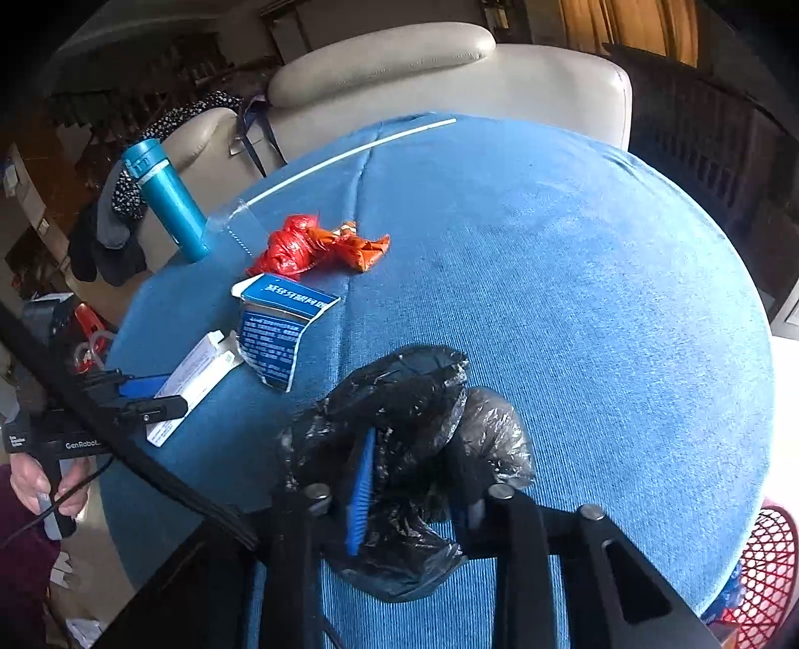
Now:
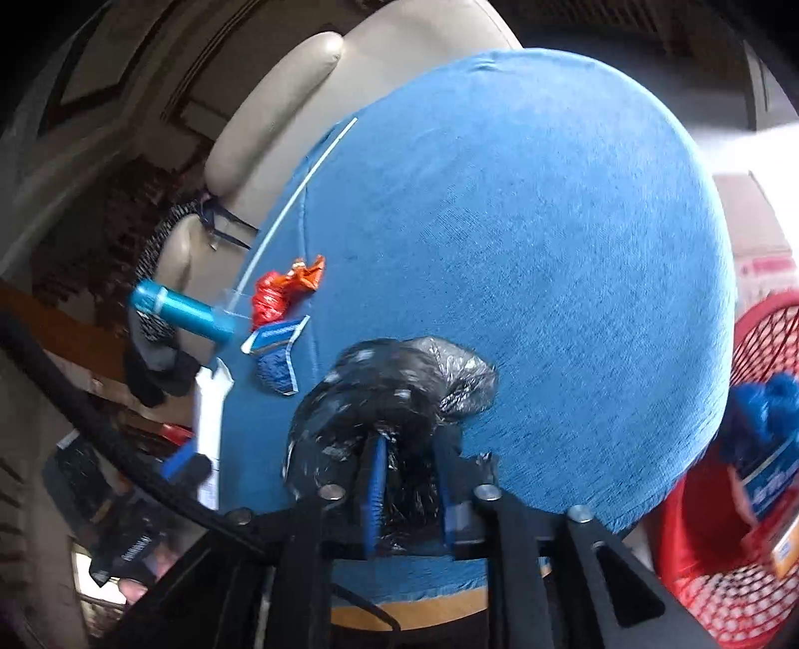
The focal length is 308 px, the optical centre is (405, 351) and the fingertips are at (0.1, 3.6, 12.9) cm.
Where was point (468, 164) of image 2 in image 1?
[608, 255]
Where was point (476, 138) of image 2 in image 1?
[616, 231]
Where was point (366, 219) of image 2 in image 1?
[468, 235]
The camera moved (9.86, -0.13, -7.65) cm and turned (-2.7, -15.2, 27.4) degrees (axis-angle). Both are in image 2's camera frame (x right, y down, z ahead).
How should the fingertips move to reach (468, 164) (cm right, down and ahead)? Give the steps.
In image 1: (608, 255)
Lens distortion: too large to triangulate
Estimated depth ~ 22.9 cm
Right of the camera ~ 5.5 cm
Down from the camera ~ -16.4 cm
From the fingertips = (right, down, depth) - fingertips = (5.5, -16.4, 22.9) - (0.1, 3.6, 12.9) = (5.4, -20.0, 10.0) cm
Between the fingers? no
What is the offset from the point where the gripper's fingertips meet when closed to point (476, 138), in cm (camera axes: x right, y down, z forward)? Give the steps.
In image 1: (616, 231)
Lens distortion: too large to triangulate
Estimated depth ~ 23.4 cm
Right of the camera ~ 6.8 cm
Down from the camera ~ -20.2 cm
From the fingertips = (right, down, depth) - fingertips = (6.8, -20.2, 23.4) - (0.1, 3.6, 12.9) = (6.7, -23.8, 10.5) cm
Between the fingers? no
